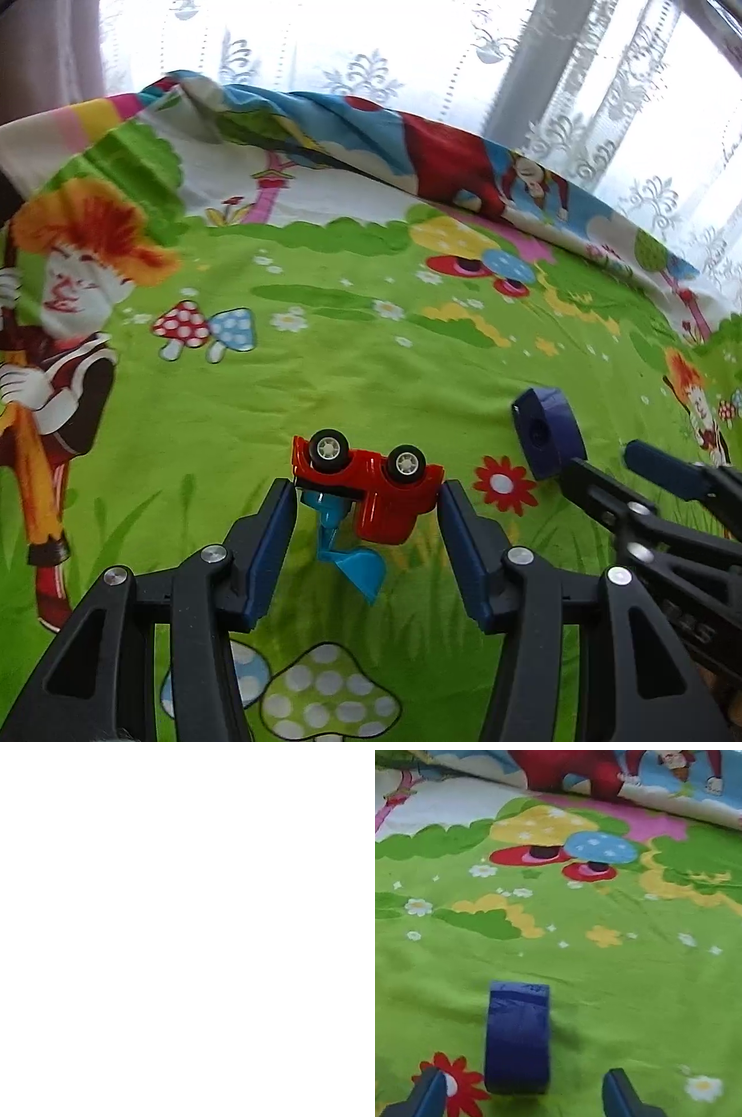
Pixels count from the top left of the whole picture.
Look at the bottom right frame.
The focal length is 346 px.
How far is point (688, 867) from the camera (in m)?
0.236
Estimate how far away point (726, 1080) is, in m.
0.150
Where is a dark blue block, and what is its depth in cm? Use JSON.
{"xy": [517, 1038], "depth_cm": 14.5}
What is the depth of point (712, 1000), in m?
0.175
